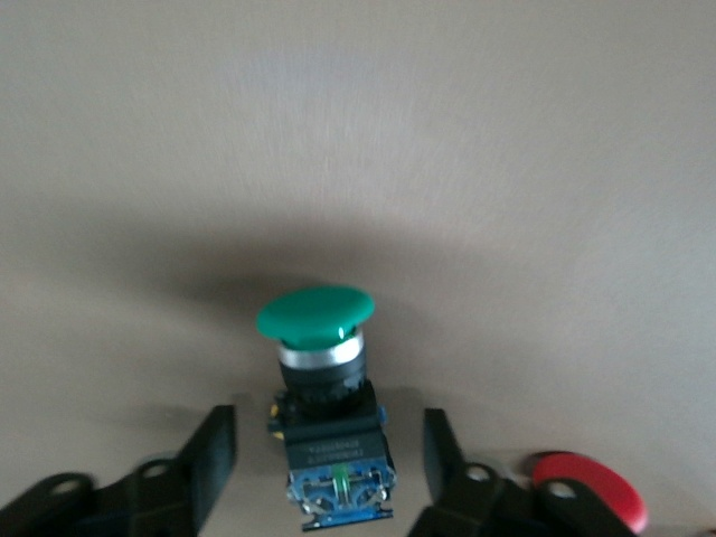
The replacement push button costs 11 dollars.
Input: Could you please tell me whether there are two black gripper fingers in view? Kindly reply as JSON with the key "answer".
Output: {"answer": "yes"}
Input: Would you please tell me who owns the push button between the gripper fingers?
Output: Sorry, the photo can't show that.
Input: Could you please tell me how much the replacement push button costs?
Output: The replacement push button costs 11 dollars.
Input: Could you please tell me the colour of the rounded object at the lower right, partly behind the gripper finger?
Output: It is red.
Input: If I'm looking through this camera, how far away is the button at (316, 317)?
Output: 14.0 cm
